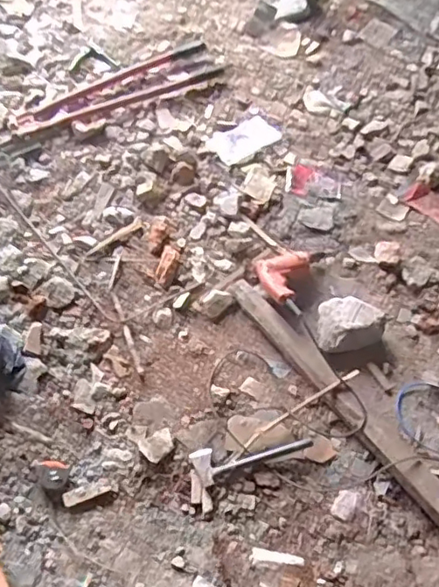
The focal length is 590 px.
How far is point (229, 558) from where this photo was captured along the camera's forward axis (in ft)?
4.000

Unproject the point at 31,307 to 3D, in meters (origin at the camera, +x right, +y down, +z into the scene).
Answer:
(-0.487, 0.039, 1.514)

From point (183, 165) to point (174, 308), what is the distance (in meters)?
0.476

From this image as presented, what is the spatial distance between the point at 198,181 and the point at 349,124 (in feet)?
1.679

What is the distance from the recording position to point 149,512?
127.4 cm

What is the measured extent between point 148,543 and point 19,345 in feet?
1.922

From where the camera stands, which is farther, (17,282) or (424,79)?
(424,79)

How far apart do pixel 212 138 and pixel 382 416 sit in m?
0.987

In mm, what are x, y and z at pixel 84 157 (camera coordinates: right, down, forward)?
(-408, -401, 1824)

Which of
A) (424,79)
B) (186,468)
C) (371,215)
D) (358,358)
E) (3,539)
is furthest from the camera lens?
(424,79)

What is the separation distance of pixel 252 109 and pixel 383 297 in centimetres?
76.1

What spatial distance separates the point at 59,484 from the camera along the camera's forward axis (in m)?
1.290

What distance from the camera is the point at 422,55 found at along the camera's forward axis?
82.22 inches

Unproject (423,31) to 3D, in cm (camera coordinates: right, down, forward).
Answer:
(67.1, -85.0, 213.7)

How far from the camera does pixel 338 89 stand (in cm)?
201.1

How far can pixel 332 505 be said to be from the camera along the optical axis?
129.1 centimetres

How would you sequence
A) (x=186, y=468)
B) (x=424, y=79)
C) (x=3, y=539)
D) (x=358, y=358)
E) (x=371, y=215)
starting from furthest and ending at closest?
(x=424, y=79), (x=371, y=215), (x=358, y=358), (x=186, y=468), (x=3, y=539)

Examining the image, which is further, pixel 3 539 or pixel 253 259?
pixel 253 259

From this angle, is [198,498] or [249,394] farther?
[249,394]

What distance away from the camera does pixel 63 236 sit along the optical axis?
164.2 cm

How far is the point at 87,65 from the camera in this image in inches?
80.57

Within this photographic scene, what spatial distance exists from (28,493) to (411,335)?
40.44 inches

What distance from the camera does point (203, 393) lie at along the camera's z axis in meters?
1.436
